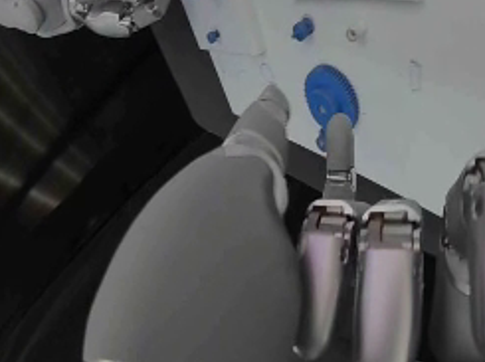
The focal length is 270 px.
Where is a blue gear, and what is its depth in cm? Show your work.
Pixel: (331, 90)
Edges: (305, 95), (357, 95)
Span in the image = 357 - 305 = 52 px
Real span ~ 4.8 cm
Distance = focal length * real span / span in the image = 270 * 4.8 / 52 = 24.9 cm
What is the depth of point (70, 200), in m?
0.687
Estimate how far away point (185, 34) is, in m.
0.435
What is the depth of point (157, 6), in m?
0.275
